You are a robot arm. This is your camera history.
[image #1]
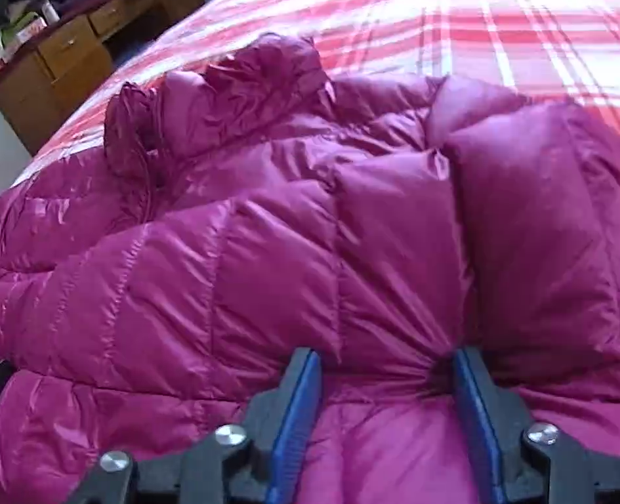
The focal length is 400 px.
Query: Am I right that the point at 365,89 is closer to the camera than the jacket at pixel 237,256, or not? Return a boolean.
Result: False
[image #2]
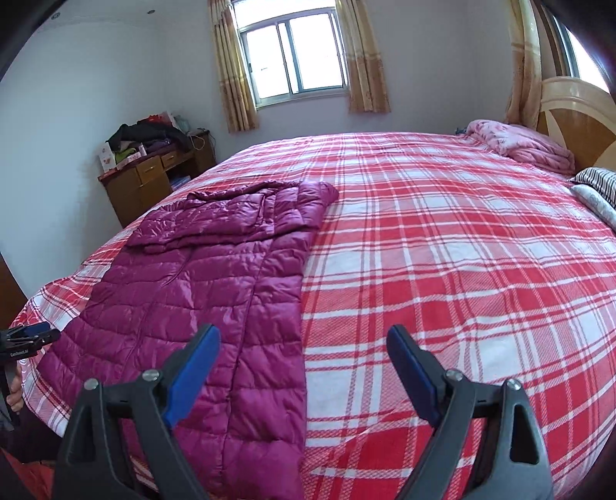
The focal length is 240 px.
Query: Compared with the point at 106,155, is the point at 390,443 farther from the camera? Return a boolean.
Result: False
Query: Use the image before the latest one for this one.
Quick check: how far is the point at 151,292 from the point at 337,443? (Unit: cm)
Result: I'd say 9.0 cm.
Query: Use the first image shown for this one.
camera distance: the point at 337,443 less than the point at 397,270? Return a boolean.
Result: True
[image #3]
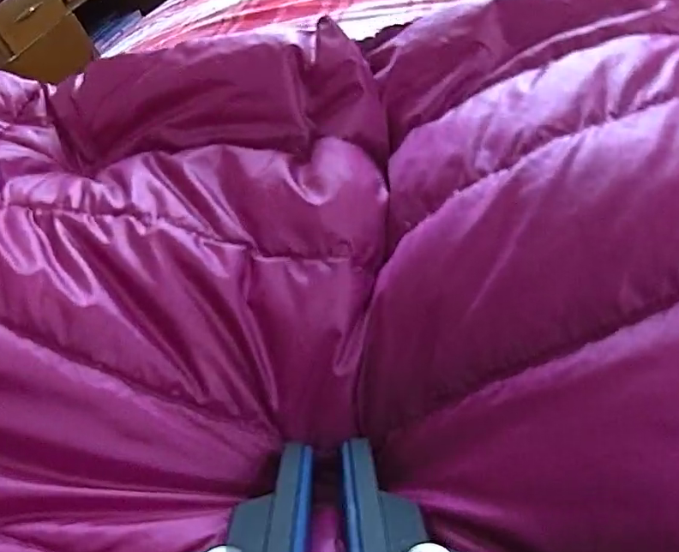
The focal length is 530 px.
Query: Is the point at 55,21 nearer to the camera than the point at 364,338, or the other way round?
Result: The point at 364,338 is closest.
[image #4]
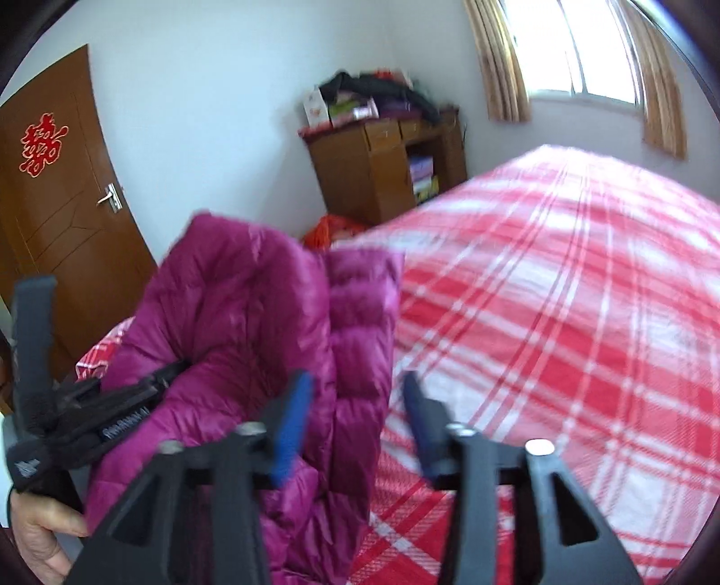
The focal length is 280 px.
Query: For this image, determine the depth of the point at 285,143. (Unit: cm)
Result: Close to 163.6 cm.
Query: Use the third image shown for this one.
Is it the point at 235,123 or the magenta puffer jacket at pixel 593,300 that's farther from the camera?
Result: The point at 235,123.
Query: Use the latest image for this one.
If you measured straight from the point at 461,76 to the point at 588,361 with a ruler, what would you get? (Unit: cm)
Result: Straight line: 239.8 cm.
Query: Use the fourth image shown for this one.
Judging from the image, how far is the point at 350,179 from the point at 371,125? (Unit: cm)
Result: Roughly 38.5 cm.
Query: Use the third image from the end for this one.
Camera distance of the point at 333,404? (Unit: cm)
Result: It's about 15.7 cm away.
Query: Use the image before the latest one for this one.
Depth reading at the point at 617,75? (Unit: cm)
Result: Approximately 12.2 cm.
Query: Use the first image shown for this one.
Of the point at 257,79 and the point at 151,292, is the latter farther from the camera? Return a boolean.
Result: False
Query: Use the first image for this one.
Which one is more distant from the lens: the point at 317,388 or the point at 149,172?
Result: The point at 149,172 is more distant.
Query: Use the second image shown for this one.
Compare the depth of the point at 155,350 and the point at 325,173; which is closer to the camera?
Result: Should be the point at 155,350.
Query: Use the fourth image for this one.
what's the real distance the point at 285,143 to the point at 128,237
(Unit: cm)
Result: The distance is about 116.2 cm.
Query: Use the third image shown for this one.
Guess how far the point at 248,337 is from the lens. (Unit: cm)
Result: The camera is 13.2 cm from the point at 248,337.
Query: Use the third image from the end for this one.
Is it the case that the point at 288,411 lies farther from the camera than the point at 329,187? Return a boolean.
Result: False
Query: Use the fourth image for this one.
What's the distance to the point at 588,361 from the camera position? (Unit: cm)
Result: I'd estimate 13.0 cm.
